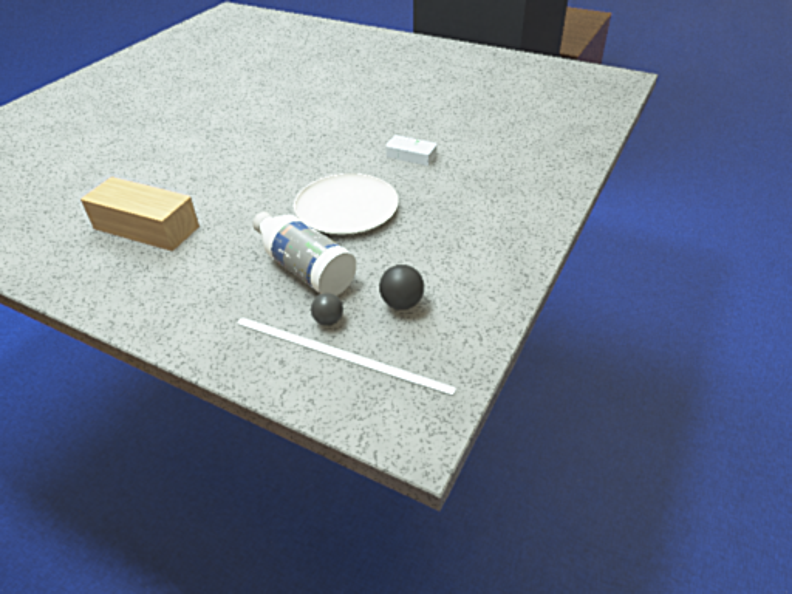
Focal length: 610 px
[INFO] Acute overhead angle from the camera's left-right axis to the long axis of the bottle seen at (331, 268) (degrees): 45°
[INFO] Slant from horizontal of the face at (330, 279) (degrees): 90°
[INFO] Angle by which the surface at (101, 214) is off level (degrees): 89°
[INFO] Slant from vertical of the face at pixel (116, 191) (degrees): 90°
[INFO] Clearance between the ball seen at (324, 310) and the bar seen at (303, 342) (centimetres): 2.4 centimetres
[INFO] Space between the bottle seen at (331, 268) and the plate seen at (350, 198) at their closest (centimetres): 2.5 centimetres
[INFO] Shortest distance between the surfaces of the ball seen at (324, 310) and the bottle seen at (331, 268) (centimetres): 1.0 centimetres
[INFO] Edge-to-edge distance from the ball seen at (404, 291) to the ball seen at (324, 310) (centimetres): 4.7 centimetres
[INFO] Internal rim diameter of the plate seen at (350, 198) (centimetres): 15.2 centimetres
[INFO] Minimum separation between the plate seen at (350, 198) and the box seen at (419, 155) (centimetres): 8.6 centimetres
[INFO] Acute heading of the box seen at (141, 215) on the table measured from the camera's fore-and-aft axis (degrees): 66°
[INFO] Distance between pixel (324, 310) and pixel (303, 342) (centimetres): 4.5 centimetres
